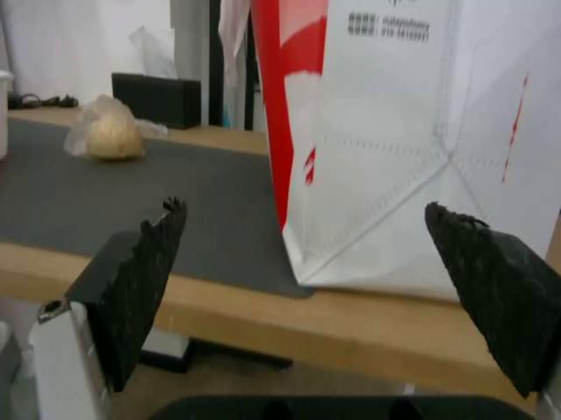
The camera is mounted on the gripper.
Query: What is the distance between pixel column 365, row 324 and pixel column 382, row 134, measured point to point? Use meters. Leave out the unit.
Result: 0.114
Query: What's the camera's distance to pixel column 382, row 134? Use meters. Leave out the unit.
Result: 0.218
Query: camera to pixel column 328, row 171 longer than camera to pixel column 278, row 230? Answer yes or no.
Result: no
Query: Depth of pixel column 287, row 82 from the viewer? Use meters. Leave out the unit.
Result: 0.241
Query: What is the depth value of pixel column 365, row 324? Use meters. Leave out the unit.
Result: 0.228
